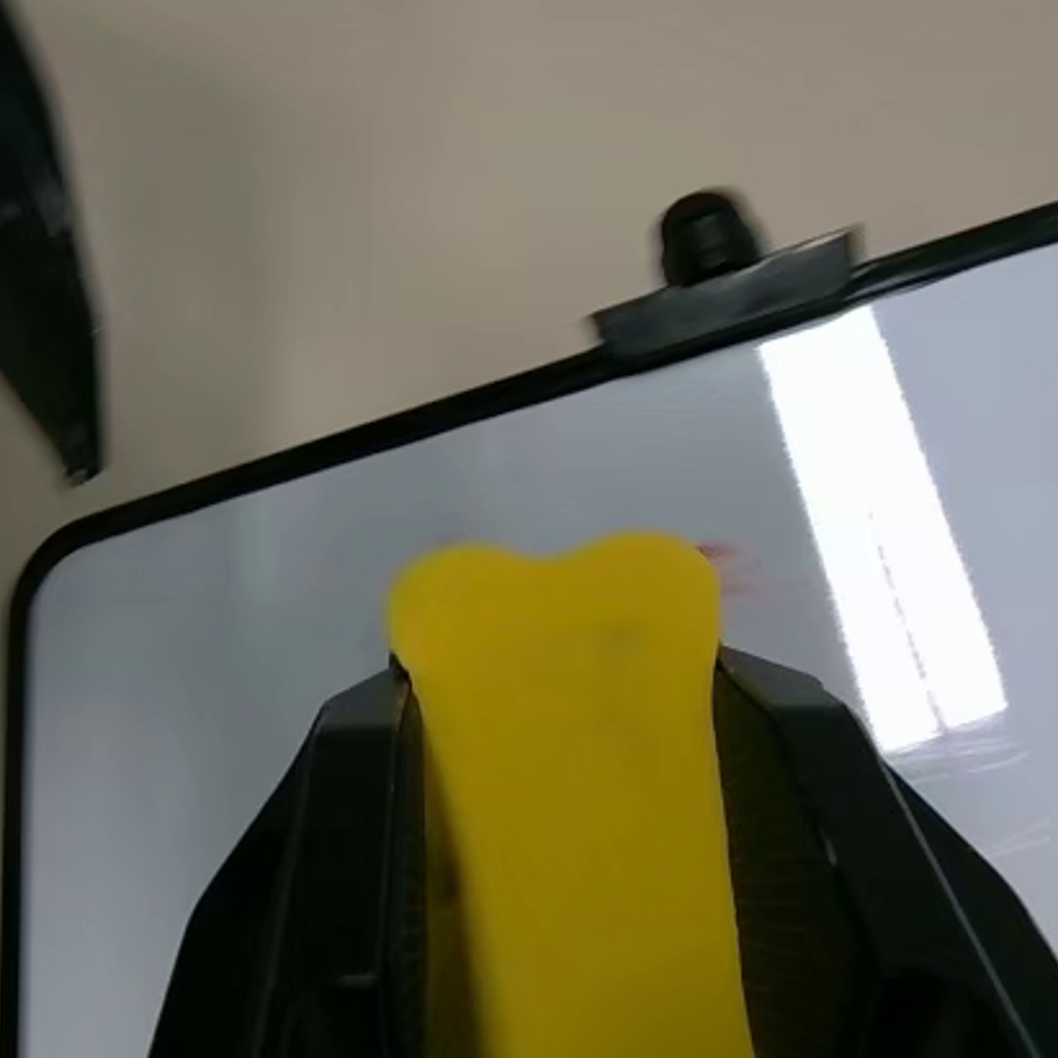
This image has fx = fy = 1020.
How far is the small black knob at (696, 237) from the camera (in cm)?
12.6
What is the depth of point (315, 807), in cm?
7.5
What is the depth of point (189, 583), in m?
0.142
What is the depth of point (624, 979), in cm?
8.6
